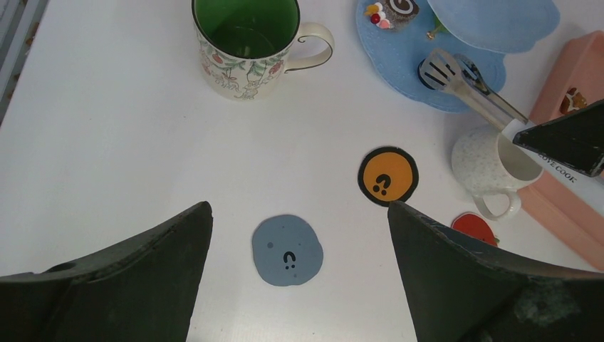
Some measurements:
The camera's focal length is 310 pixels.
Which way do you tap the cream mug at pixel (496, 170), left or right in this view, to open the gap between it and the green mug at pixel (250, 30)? Right.
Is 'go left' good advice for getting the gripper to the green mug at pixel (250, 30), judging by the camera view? Yes.
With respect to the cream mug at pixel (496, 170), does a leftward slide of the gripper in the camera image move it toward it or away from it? Away from it.
